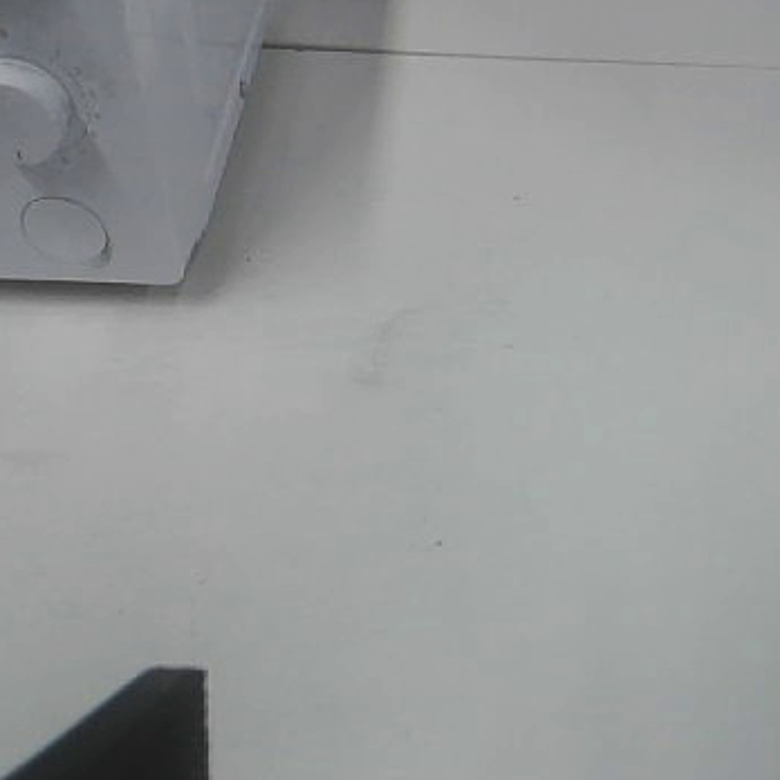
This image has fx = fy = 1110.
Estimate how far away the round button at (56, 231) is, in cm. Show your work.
Real span: about 3.6 cm
Edge pixels: (23, 231), (106, 231)
Span in pixels = 106 - 23 = 83 px
Distance from the camera = focal length * real span / span in pixels = 1110 * 3.6 / 83 = 48.1 cm
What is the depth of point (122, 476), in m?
0.461
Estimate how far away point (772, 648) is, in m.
0.421
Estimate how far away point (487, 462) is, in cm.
47.5
